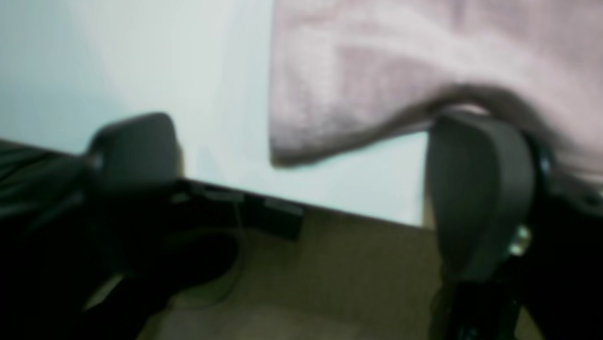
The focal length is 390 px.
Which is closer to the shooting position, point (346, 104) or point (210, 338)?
point (346, 104)

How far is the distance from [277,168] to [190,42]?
0.160 ft

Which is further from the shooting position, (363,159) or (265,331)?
(265,331)

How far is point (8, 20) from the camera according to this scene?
0.132m

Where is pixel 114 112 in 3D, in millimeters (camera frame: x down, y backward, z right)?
(-20, -133, -63)

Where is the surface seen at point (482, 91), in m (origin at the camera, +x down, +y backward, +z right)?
(-0.023, -0.112, 0.053)

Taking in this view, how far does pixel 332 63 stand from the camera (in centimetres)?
11.6

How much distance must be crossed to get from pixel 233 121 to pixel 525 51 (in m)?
0.091

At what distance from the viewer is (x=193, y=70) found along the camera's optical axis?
12.6cm

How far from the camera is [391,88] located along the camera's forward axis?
11.3 centimetres

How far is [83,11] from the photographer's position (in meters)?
0.128

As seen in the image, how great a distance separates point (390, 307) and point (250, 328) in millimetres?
357

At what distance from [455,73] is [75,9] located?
0.401 feet

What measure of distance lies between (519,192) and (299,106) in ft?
0.232

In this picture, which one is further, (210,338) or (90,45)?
(210,338)

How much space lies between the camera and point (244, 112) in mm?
126

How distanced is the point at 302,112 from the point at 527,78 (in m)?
0.067

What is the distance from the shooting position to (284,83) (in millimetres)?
121

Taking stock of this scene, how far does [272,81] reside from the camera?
0.401 feet

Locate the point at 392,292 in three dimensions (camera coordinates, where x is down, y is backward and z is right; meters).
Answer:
(0.288, -0.920, 0.215)

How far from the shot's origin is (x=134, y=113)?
13.2cm
